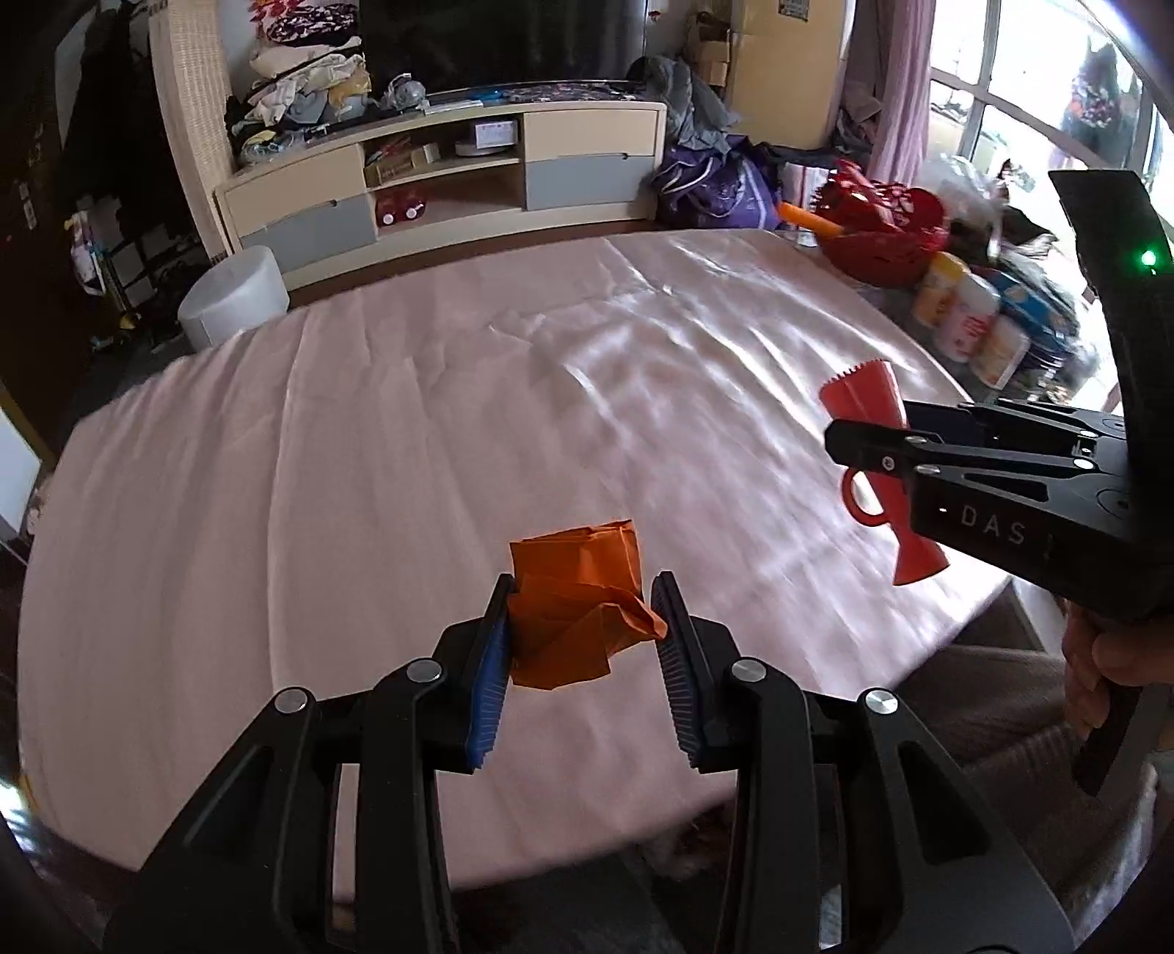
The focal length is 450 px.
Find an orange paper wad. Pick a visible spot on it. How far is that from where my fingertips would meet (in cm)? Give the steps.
Where the fingertips would meet: pixel (587, 590), depth ~ 13.1 cm
Orange paper wad: pixel (580, 610), depth ~ 9.8 cm
Ahead = object depth - fingertip depth = 9.8 - 13.1 = -3.3 cm
Right of the fingertips ~ -0.2 cm
Down from the fingertips ~ -0.4 cm
Distance = sqrt(ahead**2 + right**2 + down**2) = sqrt((-3.3)**2 + (-0.2)**2 + (-0.4)**2) = 3.3 cm
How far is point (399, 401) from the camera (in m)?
0.316
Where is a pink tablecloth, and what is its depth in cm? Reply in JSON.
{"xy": [382, 441], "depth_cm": 29.2}
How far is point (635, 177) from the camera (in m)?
1.322
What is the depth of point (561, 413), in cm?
31.2
